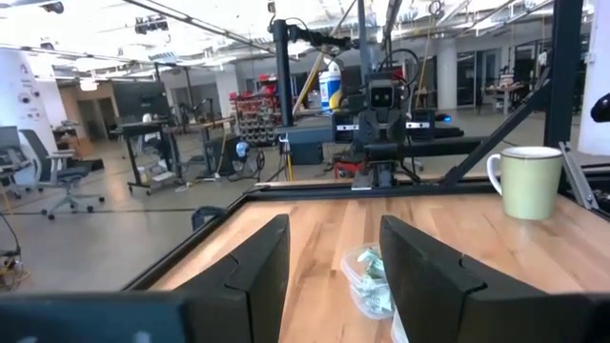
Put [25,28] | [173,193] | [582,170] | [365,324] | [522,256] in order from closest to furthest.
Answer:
[365,324]
[522,256]
[582,170]
[173,193]
[25,28]

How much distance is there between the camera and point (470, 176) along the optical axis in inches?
27.28

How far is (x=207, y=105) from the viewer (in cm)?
446.1

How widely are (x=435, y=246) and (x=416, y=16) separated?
4.821 metres

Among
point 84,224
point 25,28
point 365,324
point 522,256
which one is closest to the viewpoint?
point 365,324

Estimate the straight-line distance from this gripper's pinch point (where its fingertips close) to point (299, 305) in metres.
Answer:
0.313

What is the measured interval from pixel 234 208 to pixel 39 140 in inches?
177.48

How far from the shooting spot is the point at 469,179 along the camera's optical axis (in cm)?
67.9

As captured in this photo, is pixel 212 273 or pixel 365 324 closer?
pixel 212 273

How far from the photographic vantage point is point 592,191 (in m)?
0.604

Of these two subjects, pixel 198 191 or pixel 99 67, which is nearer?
pixel 198 191

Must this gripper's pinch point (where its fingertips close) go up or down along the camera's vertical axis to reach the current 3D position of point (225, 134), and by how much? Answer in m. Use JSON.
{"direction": "up", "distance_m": 0.547}

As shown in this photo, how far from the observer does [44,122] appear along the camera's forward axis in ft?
13.448

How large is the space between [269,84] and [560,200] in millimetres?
4112

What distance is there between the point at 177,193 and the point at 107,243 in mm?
1053

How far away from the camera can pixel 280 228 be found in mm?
93

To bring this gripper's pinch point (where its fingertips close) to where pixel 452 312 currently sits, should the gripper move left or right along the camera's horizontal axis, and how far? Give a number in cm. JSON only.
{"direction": "right", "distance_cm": 1.9}

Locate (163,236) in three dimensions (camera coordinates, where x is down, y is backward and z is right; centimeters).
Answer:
(53.1, -261.7, -122.9)

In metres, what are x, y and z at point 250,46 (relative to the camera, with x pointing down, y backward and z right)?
(-1.895, -4.543, -0.850)

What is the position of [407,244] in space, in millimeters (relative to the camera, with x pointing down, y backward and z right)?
(19, -82, 27)

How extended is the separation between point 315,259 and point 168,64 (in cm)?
489.2

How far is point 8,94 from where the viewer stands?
3.734m

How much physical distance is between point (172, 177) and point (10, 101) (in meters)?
2.120

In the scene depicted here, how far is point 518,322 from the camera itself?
4.5cm

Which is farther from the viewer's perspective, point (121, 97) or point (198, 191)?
point (121, 97)

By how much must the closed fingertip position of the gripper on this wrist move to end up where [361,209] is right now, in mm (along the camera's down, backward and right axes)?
(52, -526, 101)

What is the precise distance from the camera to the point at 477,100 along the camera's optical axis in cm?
435.3
